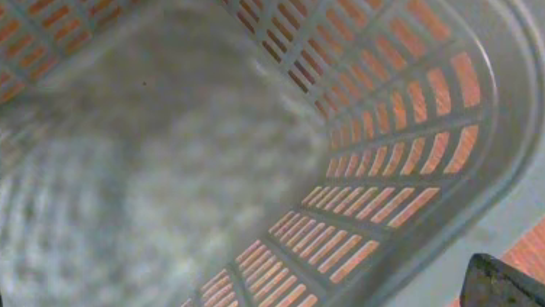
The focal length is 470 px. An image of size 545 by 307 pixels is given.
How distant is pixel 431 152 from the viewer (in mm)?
252

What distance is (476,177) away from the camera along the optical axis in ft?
0.645

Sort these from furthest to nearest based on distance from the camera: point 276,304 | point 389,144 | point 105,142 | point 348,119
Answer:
point 105,142, point 348,119, point 389,144, point 276,304

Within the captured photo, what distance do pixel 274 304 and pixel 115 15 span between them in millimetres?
291

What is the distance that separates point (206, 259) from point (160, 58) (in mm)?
185

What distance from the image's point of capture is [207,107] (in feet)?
1.389

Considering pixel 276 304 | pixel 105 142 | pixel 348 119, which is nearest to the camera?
pixel 276 304

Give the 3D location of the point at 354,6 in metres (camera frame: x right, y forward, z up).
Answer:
(0.047, 0.271, 0.085)

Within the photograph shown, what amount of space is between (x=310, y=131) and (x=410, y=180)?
0.593 ft

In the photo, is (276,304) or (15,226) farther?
(15,226)

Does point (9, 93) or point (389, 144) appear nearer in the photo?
point (389, 144)

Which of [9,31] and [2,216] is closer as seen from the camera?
[9,31]

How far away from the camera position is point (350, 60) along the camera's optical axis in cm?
31.8

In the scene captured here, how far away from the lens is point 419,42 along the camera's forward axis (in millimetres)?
246

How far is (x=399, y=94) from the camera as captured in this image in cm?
29.0

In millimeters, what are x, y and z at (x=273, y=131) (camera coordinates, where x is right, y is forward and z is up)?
(0, 427, 21)

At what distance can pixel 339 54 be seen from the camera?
323mm

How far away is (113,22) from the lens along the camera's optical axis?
40.9 cm

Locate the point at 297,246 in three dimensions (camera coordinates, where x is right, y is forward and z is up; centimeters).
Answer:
(1.5, 30.1, -5.8)

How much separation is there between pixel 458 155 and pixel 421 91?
55 millimetres

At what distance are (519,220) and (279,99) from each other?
275 millimetres

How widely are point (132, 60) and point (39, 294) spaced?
0.219 m

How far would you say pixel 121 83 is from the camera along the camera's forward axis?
1.372 ft
